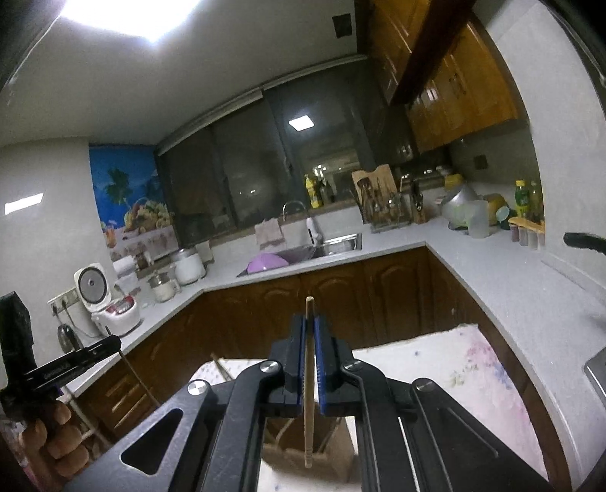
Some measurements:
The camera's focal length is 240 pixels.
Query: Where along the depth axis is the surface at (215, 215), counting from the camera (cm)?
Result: 216.9
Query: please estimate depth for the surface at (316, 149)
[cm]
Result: 182.0
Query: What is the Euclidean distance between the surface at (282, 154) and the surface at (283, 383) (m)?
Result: 2.013
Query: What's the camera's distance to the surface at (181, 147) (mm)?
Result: 2088
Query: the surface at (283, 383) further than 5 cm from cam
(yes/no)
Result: yes
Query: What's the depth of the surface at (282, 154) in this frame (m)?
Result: 1.898
